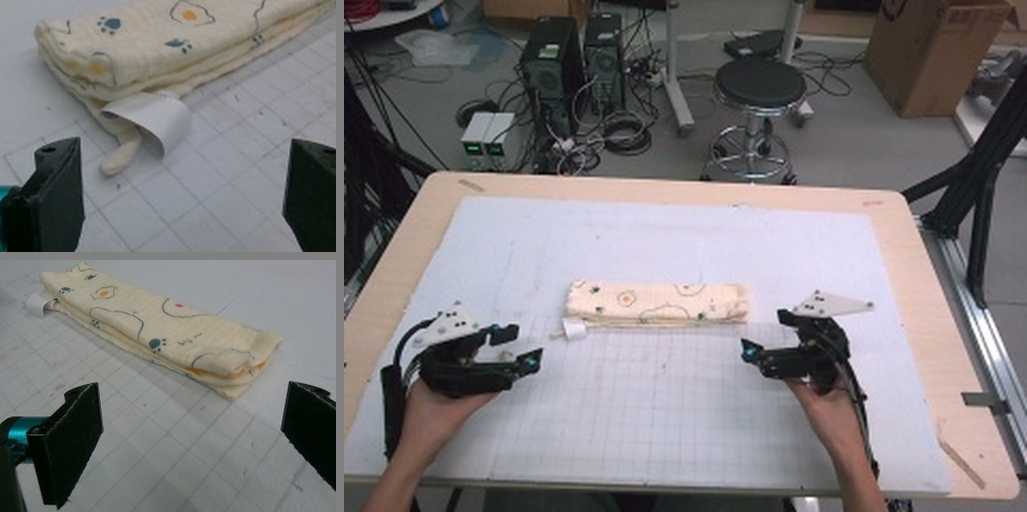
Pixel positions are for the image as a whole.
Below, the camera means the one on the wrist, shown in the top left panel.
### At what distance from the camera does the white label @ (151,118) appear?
17.8 centimeters.

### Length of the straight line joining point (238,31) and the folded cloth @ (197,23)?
2.7 centimeters.

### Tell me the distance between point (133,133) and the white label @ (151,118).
1.4 centimeters.

